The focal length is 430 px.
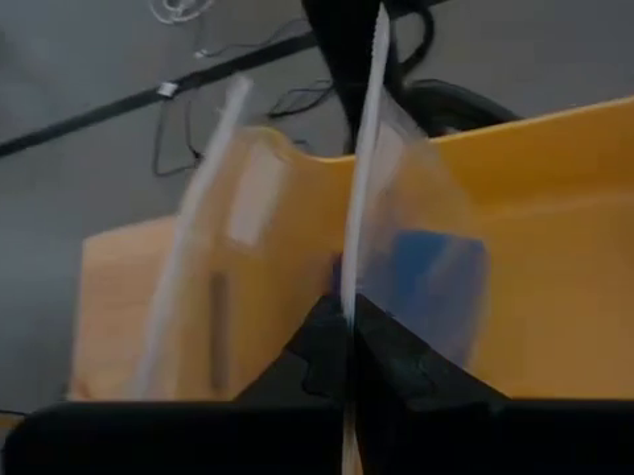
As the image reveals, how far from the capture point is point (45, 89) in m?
1.789

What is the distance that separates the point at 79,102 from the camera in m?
1.699

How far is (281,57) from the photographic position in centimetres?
148.8

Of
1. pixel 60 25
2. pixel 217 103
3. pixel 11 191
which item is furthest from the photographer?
pixel 60 25

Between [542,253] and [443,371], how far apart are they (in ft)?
0.699

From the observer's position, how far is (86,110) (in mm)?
1674

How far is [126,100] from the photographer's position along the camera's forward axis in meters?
1.627

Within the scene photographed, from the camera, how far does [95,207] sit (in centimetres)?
148.1

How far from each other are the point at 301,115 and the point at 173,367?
4.240ft

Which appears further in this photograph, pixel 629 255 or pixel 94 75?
pixel 94 75

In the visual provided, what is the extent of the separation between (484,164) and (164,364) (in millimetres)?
191

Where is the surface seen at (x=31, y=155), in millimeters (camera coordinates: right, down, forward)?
(-1147, -331, 1668)

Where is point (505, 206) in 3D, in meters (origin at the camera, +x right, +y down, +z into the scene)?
(0.112, -0.018, 0.258)

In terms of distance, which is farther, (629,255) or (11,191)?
(11,191)

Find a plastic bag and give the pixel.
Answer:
[400, 251]

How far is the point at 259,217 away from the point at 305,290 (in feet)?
0.182

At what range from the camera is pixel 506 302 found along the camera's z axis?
24.6cm

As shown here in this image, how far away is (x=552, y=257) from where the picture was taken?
0.247 m
